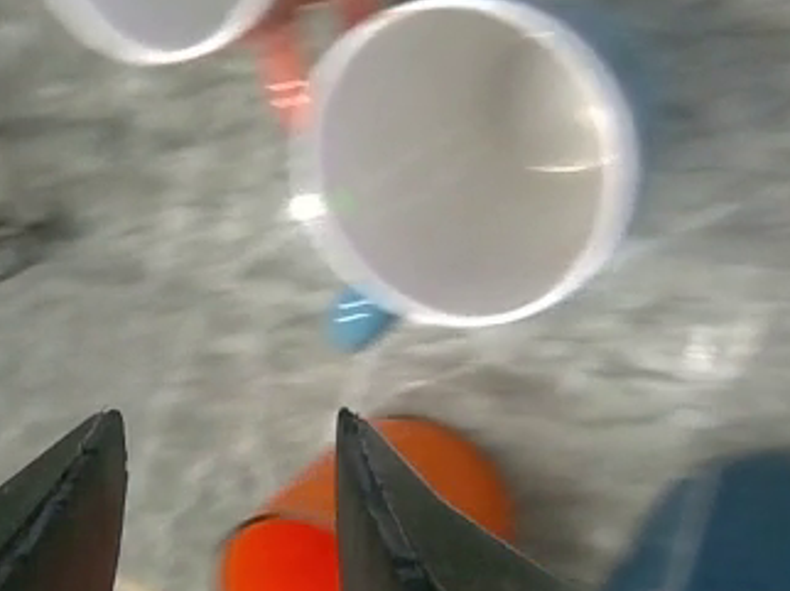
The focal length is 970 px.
### How far must the jaws travel forward to reach the level of the orange mug at (280, 555)? Give it in m. Use a full sentence.
Moving straight along its axis, the tool tip reaches the level of the orange mug at (280, 555) after 0.086 meters.

### How far to the left or right of where the gripper is pointing is the orange mug at (280, 555)? Give it in m. Use a full sentence.
Measured sideways from the fingers, the position of the orange mug at (280, 555) is 0.013 meters right.

### would 0.06 meters of forward travel leave the gripper short of the light blue mug at (467, 163)
Yes.

### Operator question: is the light blue mug at (467, 163) to the gripper's left in this view?
No.

